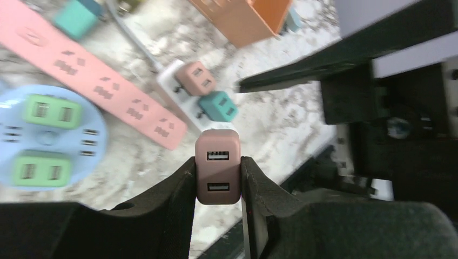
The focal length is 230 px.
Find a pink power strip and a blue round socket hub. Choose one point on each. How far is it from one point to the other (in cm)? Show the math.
Pink power strip: pixel (31, 37), depth ≈ 22.4 cm
Blue round socket hub: pixel (45, 141), depth ≈ 23.3 cm
Gap in the image plane ≈ 10.1 cm
Depth gap = 23.3 - 22.4 = 0.9 cm
Total distance = √(gap in the image plane² + depth gap²) = √(10.1² + 0.9²) = 10.1 cm
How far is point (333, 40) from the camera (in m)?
0.620
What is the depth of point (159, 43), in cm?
33.1
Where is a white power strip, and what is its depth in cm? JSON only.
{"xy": [182, 102], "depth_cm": 32.5}
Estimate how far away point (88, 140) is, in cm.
25.8
